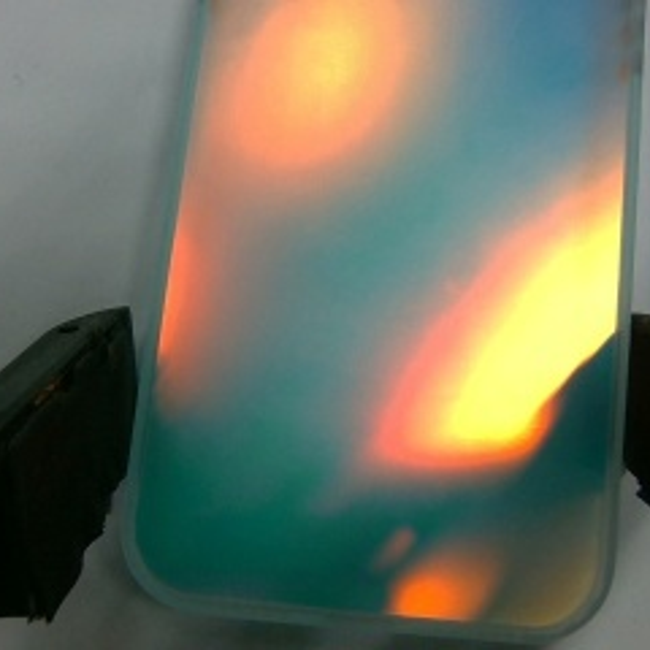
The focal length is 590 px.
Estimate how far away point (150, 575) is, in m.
0.084
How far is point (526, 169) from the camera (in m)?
0.090
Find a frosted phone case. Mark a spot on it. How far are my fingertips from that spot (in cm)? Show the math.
Where the fingertips would meet: at (369, 364), depth ≈ 11.4 cm
Frosted phone case: at (372, 478), depth ≈ 8.5 cm
Forward = object depth - fingertip depth = 8.5 - 11.4 = -2.9 cm
Right of the fingertips ≈ -0.2 cm
Down from the fingertips ≈ 1.4 cm
Straight-line distance = sqrt(forward^2 + right^2 + down^2) = sqrt((-2.9)^2 + (-0.2)^2 + 1.4^2) = 3.2 cm
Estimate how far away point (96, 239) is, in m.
0.101
